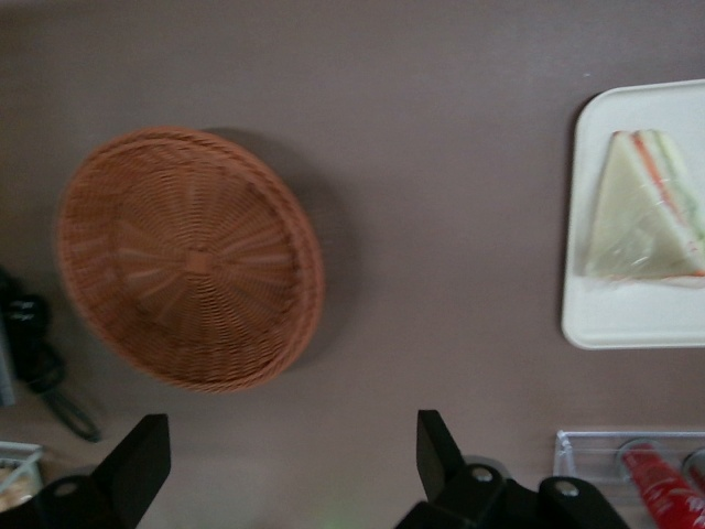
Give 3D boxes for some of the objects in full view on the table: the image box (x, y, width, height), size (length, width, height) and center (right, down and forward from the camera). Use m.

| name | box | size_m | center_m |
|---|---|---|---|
| brown wicker basket | [57, 127, 267, 265] | [0.283, 0.281, 0.058] | [-0.169, -0.001, 0.472] |

